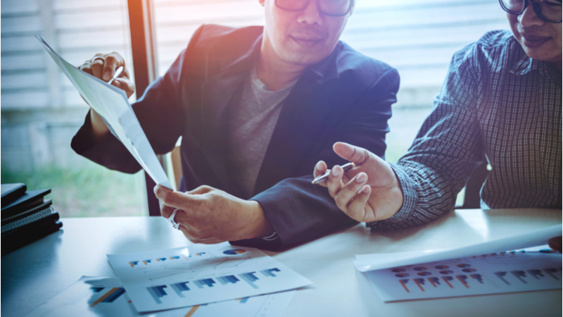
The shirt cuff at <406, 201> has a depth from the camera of 68.9 cm.
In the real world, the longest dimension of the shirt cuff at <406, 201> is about 9.5 cm.
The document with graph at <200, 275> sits 53.8 cm from the camera.
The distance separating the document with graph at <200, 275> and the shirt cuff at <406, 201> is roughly 35.6 cm.
